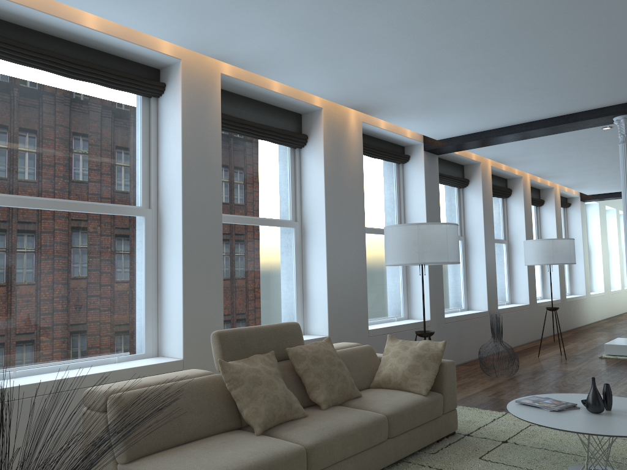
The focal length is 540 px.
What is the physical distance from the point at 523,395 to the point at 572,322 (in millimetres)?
7014

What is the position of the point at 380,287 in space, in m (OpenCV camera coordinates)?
(0.84, 0.65, 6.77)

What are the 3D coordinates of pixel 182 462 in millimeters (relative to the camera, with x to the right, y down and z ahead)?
(-634, 1103, 2633)

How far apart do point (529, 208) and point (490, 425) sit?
6.54m

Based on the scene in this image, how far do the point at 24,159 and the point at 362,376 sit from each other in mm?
2892

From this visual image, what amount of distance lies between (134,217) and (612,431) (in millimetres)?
3488

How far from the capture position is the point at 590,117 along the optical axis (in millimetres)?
5863

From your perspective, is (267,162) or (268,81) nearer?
(268,81)

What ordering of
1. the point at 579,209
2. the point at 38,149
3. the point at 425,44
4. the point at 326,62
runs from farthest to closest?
the point at 579,209 → the point at 326,62 → the point at 425,44 → the point at 38,149

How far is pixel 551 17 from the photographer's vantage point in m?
3.70

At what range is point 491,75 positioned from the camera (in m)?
4.77

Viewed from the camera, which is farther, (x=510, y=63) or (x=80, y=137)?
(x=510, y=63)

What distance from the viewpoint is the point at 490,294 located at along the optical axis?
27.9 feet

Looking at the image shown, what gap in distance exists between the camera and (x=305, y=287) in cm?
564

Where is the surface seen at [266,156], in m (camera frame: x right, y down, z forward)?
(-0.47, -0.78, 5.45)

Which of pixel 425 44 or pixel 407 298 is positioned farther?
pixel 407 298

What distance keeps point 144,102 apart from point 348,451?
3079mm

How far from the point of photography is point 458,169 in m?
8.58

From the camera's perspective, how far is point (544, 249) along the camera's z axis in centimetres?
774

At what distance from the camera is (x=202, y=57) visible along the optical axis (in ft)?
14.5

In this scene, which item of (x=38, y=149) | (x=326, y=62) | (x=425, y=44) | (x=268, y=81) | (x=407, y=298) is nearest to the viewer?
(x=38, y=149)

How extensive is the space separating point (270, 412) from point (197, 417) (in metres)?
0.42

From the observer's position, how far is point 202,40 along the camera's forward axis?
12.8 feet
